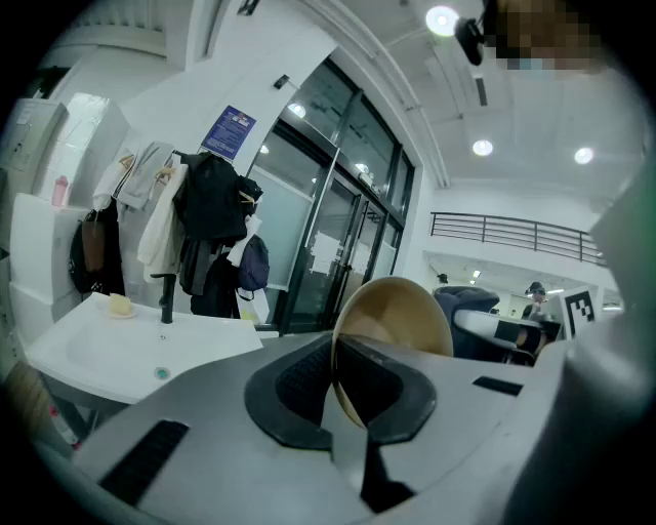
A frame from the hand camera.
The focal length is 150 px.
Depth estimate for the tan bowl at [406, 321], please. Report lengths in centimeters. 13.3
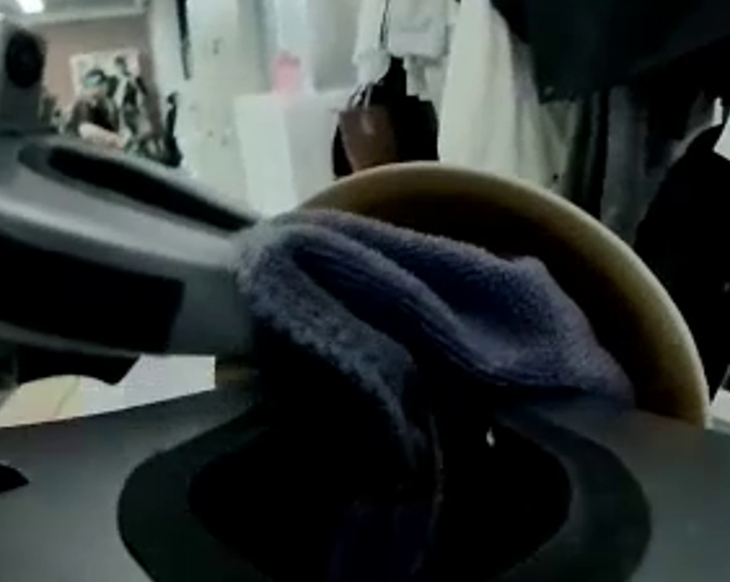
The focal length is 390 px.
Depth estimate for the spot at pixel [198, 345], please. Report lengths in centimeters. 8.6
